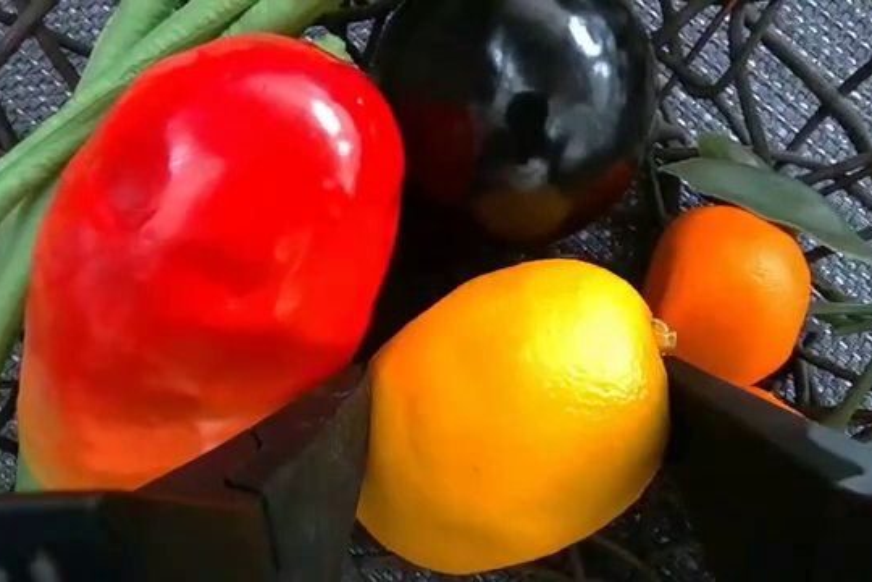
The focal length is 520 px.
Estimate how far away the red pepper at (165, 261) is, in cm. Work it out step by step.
Physical size ≈ 5.9 cm
Edge pixels: (34, 246), (380, 287)
Size in pixels = √((380 − 34)² + (287 − 246)²) = 348 px
Distance = focal length × physical size ÷ size in pixels = 520 × 5.9 ÷ 348 = 8.8 cm
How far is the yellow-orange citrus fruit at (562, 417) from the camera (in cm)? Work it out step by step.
Physical size ≈ 5.2 cm
Edge pixels: (372, 417), (667, 417)
Size in pixels = 667 − 372 = 295 px
Distance = focal length × physical size ÷ size in pixels = 520 × 5.2 ÷ 295 = 9.2 cm
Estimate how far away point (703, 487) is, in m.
0.08
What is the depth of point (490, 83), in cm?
9.3
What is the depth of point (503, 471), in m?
0.08
